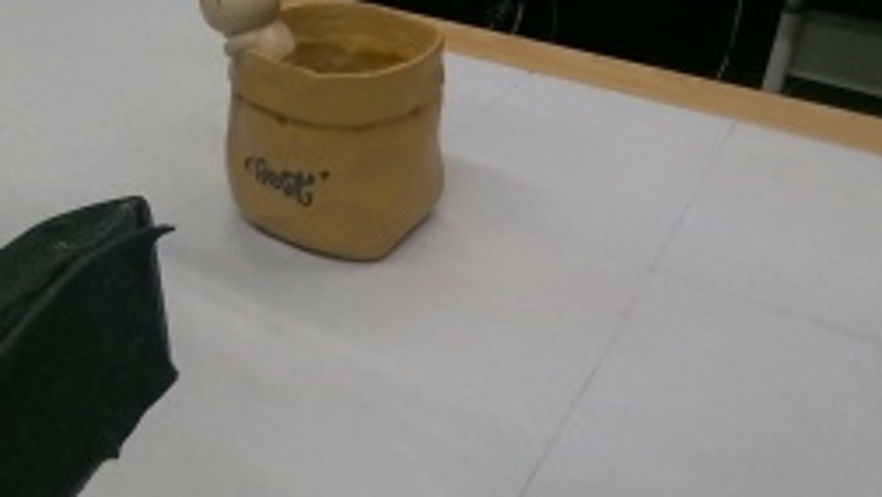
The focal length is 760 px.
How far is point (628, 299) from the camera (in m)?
0.27
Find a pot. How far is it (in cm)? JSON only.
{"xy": [334, 134], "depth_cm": 25.6}
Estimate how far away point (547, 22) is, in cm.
202.7
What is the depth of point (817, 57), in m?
1.59
